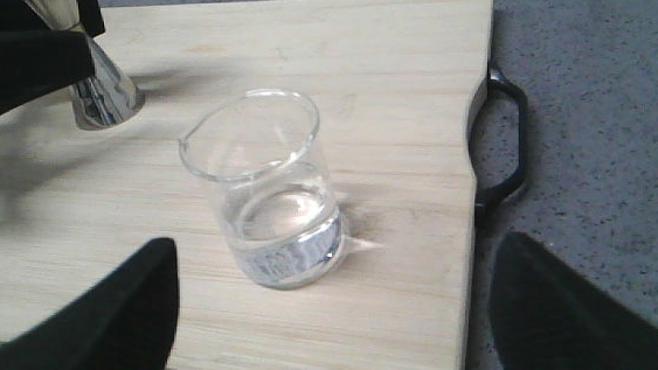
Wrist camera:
> Would the gripper have to move left or right to meet the black handle near <491, 196>?
right
> What's the z-distance of the black handle near <491, 196> from the camera?
238 mm
